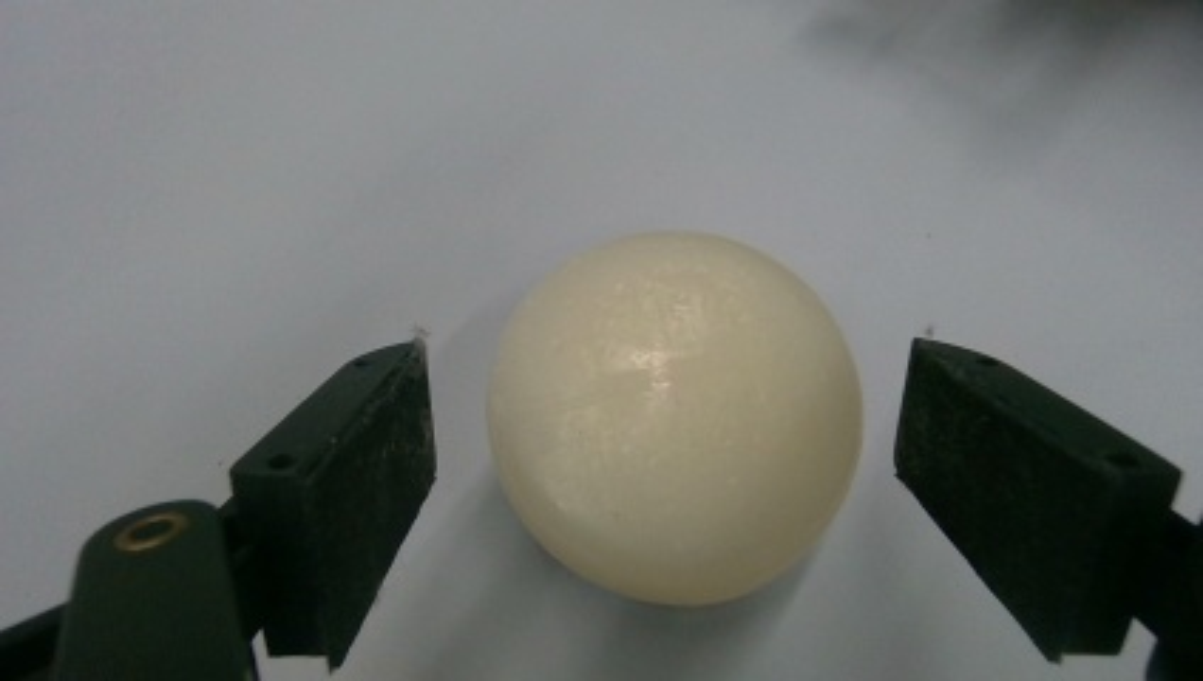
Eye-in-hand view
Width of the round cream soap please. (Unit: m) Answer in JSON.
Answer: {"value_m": 0.062}
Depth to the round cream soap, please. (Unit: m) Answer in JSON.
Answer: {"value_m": 0.102}
